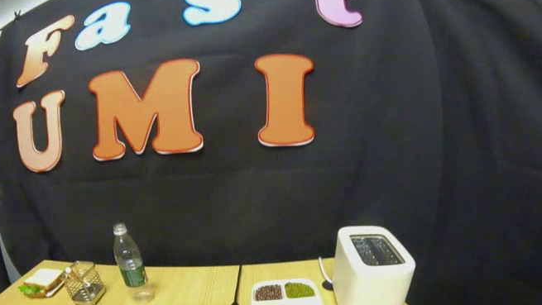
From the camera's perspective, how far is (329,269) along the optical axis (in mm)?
639

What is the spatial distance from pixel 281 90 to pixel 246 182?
317mm

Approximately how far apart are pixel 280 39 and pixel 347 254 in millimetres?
677

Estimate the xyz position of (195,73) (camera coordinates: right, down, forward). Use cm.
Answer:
(-21.3, -26.7, 72.8)

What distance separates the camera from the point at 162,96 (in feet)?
2.382

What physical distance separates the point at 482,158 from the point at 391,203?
0.357 meters

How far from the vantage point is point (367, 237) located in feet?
1.673

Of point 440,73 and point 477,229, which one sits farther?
point 440,73

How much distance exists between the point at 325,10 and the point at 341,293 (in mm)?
892

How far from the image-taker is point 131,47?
706mm

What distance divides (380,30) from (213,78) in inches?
22.18

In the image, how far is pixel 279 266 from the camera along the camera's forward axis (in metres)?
0.681

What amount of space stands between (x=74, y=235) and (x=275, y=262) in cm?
74.4

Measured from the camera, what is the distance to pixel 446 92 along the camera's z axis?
753mm

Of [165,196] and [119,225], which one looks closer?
[119,225]

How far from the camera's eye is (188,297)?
1.766 feet

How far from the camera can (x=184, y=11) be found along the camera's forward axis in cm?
71.2

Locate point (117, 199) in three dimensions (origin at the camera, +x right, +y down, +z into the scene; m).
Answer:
(-0.487, 0.150, 0.739)

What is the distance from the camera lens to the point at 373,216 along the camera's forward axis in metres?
0.792

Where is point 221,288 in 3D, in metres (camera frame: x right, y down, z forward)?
(-0.125, 0.381, 0.577)
